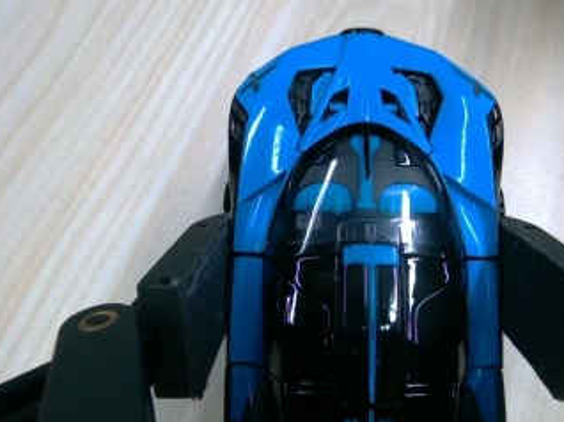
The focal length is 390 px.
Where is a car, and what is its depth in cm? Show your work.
Location: (364, 197)
Endpoints: (233, 226), (497, 226)
Size in the image = 497 − 233 = 264 px
True size ≈ 5.7 cm
Distance = focal length × true size ÷ size in the image = 390 × 5.7 ÷ 264 = 8.4 cm
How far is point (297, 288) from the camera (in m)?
0.078
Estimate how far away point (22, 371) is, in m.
0.117
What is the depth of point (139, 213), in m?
0.132
